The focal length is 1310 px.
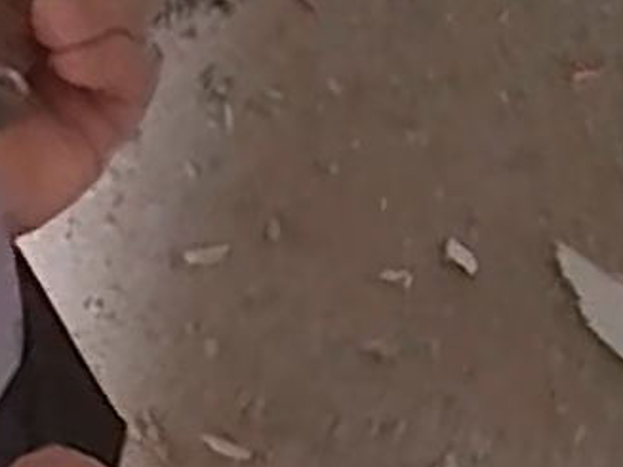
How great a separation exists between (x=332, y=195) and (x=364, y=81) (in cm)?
6.2

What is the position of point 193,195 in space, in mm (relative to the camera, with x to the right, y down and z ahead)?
(-59, -19, 661)

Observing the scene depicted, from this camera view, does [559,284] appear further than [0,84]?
Yes

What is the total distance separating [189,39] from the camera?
2.225 feet

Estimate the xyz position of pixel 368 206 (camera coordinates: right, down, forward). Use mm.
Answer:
(29, -13, 656)

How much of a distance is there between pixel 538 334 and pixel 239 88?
0.195m

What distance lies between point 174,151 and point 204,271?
6.4cm

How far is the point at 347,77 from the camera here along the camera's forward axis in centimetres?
67.0

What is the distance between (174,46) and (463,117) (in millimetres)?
152

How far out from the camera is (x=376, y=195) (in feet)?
2.154

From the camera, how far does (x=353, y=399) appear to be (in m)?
0.637

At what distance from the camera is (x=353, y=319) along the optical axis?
0.645m

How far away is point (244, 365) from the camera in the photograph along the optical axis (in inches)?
25.22

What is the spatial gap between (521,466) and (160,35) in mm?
281

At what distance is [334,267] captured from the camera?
0.651m

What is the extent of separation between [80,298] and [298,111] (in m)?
0.143

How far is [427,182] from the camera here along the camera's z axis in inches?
25.86

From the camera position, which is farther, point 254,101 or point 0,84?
point 254,101

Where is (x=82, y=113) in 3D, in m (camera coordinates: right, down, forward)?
(-0.065, -0.034, 0.380)

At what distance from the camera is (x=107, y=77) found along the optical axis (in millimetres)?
379
